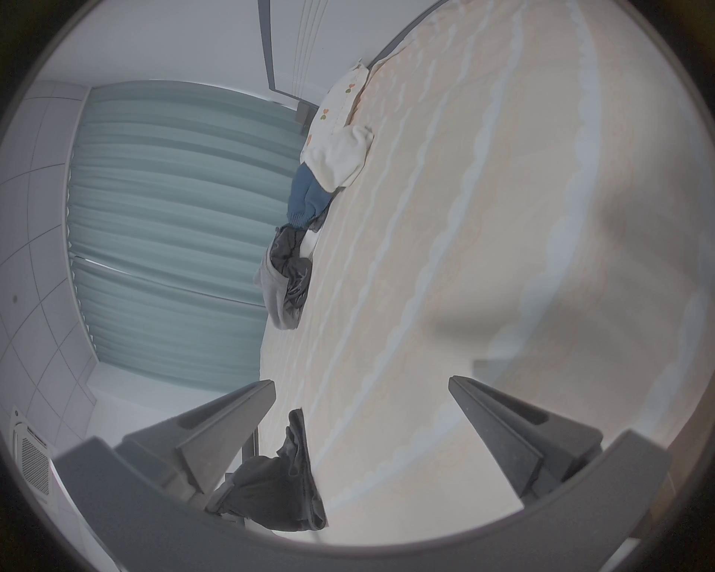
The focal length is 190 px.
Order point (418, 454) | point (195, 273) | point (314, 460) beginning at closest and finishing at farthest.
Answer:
point (418, 454) → point (314, 460) → point (195, 273)

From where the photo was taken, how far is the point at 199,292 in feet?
4.866

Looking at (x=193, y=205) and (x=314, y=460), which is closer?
(x=314, y=460)

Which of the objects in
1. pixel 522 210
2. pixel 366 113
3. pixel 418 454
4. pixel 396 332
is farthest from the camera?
pixel 366 113

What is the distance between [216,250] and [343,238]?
62.72 inches

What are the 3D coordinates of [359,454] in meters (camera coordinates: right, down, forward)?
(0.002, 0.169, 0.157)

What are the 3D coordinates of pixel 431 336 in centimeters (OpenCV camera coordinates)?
(5.0, 3.4, 12.4)

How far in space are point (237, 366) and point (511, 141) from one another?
271.5 cm

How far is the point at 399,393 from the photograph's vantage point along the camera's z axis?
0.137 m

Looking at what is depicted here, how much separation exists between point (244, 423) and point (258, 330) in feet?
7.042

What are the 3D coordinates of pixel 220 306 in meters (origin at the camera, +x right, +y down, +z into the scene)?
(-1.331, 0.190, 1.624)

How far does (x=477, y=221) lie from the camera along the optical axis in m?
0.107

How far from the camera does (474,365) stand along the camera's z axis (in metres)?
0.092

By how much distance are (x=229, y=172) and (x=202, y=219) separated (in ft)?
1.410

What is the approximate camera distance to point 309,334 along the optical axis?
371 mm

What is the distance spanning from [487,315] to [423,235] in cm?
8.4

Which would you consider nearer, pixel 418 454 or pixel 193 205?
pixel 418 454

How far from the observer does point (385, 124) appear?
26.2 cm

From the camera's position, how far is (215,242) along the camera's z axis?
1352 mm

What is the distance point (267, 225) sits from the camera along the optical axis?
1.459 m

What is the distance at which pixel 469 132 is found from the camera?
116 mm

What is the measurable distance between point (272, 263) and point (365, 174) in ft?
0.982

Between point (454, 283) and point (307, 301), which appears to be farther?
point (307, 301)
